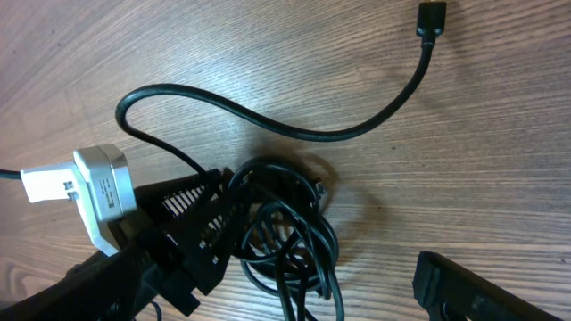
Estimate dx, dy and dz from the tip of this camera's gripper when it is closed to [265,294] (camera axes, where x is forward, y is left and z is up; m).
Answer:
(0.200, 0.017, -0.103)

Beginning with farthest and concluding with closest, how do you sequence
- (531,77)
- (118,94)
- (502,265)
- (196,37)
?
(118,94)
(196,37)
(502,265)
(531,77)

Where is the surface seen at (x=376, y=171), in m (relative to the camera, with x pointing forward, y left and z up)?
(0.216, -0.070, -0.009)

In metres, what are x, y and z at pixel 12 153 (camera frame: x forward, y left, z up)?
(0.531, 0.500, 0.011)

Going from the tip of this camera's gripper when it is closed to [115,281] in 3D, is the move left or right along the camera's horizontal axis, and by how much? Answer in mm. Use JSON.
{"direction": "left", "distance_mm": 47}

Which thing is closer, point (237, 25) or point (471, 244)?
point (471, 244)

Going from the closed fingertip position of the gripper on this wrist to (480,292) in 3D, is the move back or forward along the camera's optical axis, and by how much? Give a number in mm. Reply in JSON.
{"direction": "back", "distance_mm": 27}

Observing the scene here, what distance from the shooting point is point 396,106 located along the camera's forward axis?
0.579ft

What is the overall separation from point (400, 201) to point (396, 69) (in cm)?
9.4

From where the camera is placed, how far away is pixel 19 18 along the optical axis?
0.423m

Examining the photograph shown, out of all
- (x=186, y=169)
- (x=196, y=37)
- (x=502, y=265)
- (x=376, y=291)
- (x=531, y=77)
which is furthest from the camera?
(x=186, y=169)

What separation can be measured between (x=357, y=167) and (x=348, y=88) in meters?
0.060

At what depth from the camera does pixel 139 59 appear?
31.6cm

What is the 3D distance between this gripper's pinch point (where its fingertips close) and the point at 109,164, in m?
0.144

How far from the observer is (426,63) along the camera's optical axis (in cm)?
17.0

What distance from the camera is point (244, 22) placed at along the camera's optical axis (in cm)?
24.5

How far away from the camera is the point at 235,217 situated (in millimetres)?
234

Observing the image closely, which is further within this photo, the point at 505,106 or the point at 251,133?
the point at 251,133

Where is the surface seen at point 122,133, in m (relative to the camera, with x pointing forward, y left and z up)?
(0.358, 0.199, 0.033)

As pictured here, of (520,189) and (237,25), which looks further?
(237,25)

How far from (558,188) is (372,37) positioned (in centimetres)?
14.5

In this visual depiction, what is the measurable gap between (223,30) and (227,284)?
261 mm

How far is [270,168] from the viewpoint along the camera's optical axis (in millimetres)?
246

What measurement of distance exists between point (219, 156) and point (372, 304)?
7.56 inches

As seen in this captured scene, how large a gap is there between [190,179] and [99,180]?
0.088 meters

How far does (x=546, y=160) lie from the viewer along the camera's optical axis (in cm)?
16.7

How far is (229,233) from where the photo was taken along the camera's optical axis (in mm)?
227
